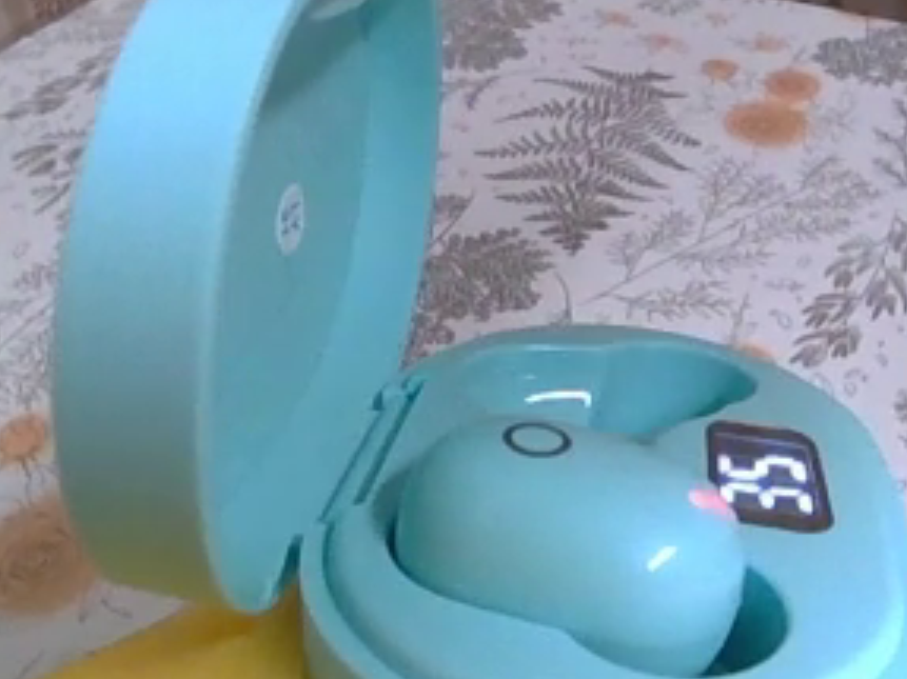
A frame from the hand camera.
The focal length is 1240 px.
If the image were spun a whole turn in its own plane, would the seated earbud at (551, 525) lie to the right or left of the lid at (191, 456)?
Right.
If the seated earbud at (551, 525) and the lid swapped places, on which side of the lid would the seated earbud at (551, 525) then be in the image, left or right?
Left.
